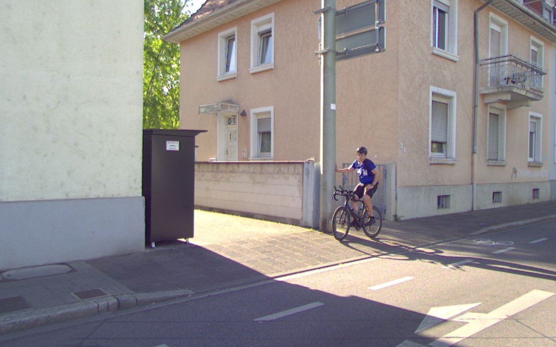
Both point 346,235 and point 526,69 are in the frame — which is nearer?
point 346,235

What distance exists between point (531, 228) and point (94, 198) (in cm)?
1078

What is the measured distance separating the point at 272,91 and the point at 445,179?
653 centimetres

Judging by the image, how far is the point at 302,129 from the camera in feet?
49.2

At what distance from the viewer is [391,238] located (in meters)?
9.47

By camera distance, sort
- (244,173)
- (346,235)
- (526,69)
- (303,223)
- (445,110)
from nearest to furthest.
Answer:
(346,235) < (303,223) < (244,173) < (445,110) < (526,69)

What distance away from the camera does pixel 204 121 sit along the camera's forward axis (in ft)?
63.2

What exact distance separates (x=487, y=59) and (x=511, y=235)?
7.60 metres

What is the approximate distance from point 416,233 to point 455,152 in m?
5.39

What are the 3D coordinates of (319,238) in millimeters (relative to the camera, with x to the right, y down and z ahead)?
(804, 1238, 8834)

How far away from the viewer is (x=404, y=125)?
1250cm

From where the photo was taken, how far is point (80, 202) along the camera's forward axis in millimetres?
6376

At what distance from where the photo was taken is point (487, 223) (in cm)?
1193

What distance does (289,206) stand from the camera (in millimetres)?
10540

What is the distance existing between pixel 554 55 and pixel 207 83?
1602 centimetres

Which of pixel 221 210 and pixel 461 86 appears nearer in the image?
pixel 221 210

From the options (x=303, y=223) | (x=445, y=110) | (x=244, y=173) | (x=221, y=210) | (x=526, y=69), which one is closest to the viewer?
(x=303, y=223)

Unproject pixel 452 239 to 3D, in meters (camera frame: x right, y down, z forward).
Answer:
(3.82, 1.39, 9.94)

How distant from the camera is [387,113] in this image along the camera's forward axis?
12594 millimetres

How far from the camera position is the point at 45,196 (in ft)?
20.0

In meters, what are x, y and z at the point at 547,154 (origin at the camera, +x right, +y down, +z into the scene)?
(12.10, -0.83, 20.60)

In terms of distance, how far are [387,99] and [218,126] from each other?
8.14 metres

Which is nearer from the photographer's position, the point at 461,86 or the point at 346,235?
the point at 346,235
